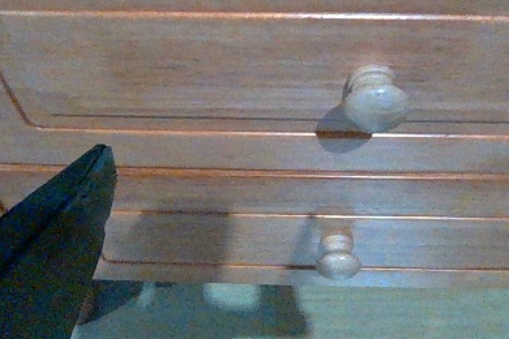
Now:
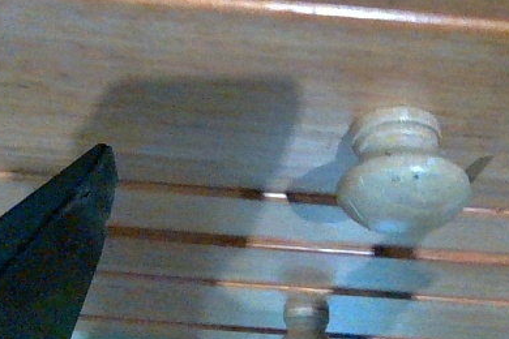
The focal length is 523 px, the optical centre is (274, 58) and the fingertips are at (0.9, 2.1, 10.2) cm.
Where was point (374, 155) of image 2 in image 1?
[356, 88]
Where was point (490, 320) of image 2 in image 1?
[471, 237]
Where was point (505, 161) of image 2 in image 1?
[437, 94]
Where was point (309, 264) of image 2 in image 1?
[334, 189]
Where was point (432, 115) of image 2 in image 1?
[389, 68]
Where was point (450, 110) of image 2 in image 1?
[399, 65]
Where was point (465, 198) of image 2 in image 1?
[407, 106]
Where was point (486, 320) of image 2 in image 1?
[468, 238]
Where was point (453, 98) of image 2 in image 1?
[399, 58]
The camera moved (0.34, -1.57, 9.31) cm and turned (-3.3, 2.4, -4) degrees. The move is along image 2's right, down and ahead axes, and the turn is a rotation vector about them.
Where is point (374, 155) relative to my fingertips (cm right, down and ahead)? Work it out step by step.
Match in image 1: (356, 88)
Lens distortion: small
With the camera's turn undone = (356, 88) rotated by (3.3, -2.4, 4) degrees = (332, 63)
Disparity in y = 63 − 155 = -92 px
Pixels from centre = 63 − 58 = 5 px
Depth = (focal length × move down − pixels from centre × move ahead) / disparity = (523 × (-1.57) − 5 × 9.31) / (-92) = (-821.11 − 46.55) / (-92) = -867.66 / (-92) = 9.4 cm
Right of the camera = (x − centre x) × depth / focal length = (374 − 274) × 9.4 / 523 = 1.8 cm
Down from the camera = (y − centre y) × depth / focal length = (155 − 58) × 9.4 / 523 = 1.7 cm
Offset = (right, down, depth) − fingertips = (1.8, 1.7, 9.4) − (0.9, 2.1, 10.2) = (0.9, -0.4, -0.8) cm
Would the fingertips close on that exact spot? yes
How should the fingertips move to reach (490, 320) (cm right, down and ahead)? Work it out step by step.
Match in image 1: (471, 237)
Lens distortion: small
With the camera's turn undone = (471, 237) rotated by (3.3, -2.4, 4) degrees = (432, 214)
Disparity in y = 214 − 320 = -106 px
Pixels from centre = 214 − 58 = 156 px
Depth = (focal length × move down − pixels from centre × move ahead) / disparity = (523 × (-1.57) − 156 × 9.31) / (-106) = (-821.11 − 1452.36) / (-106) = -2273.47 / (-106) = 21.4 cm
Right of the camera ≈ 8.9 cm
Down from the camera ≈ 10.9 cm
Offset = (right, down, depth) − fingertips = (8.9, 10.9, 21.4) − (0.9, 2.1, 10.2) = (8.0, 8.8, 11.2) cm
Would the fingertips close on that exact spot? no
